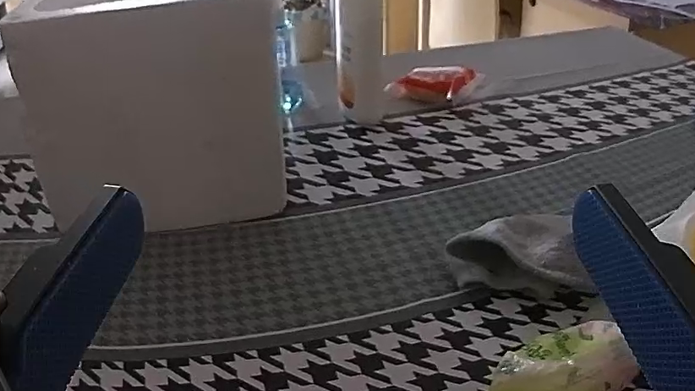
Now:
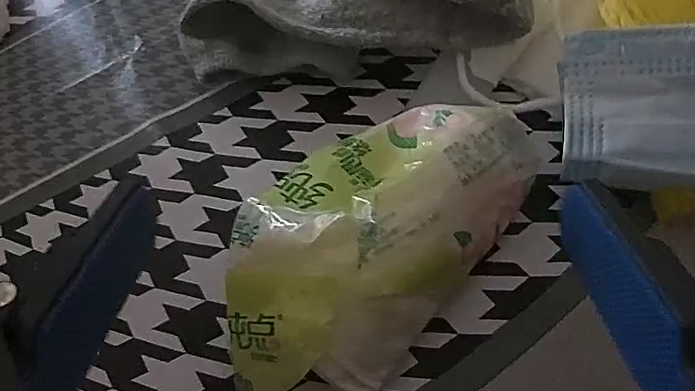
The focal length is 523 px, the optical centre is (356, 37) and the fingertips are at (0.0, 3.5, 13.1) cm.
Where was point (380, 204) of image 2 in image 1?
[576, 363]
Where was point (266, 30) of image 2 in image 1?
[507, 264]
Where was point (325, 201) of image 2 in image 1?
[550, 357]
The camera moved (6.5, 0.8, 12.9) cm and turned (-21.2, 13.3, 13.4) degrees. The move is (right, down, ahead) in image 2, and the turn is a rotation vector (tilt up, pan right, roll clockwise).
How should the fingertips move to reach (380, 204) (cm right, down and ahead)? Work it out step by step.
Same point in image 1: (576, 363)
Lens distortion: too large to triangulate
Depth by eye: about 11.1 cm
Right of the camera: about 0.5 cm
Down from the camera: about 3.7 cm
From the fingertips = (right, down, depth) - fingertips = (0.5, 3.7, 11.1) - (0.0, 3.5, 13.1) = (0.5, 0.2, -2.0) cm
Is that point where the fingertips would close? yes
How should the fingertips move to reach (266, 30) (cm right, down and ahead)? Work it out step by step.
Same point in image 1: (507, 264)
Lens distortion: too large to triangulate
Depth by eye: about 17.6 cm
Right of the camera = (x - centre x) * depth / focal length = (266 - 356) * 17.6 / 523 = -3.0 cm
Down from the camera = (y - centre y) * depth / focal length = (30 - 37) * 17.6 / 523 = -0.2 cm
From the fingertips = (right, down, depth) - fingertips = (-3.0, -0.2, 17.6) - (0.0, 3.5, 13.1) = (-3.0, -3.7, 4.5) cm
Is that point where the fingertips would close? no
